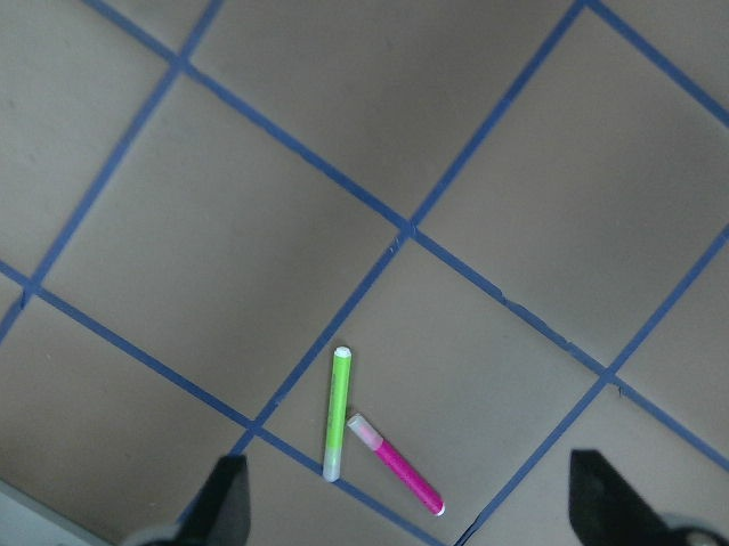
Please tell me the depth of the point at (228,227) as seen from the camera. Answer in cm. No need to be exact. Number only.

47

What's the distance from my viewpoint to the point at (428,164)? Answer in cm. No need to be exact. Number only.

46

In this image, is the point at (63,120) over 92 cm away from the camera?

nope

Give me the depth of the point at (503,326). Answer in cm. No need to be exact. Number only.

49

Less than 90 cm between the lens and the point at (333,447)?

yep

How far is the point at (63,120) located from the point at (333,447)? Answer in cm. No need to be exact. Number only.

37

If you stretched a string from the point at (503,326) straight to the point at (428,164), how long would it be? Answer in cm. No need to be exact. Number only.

16

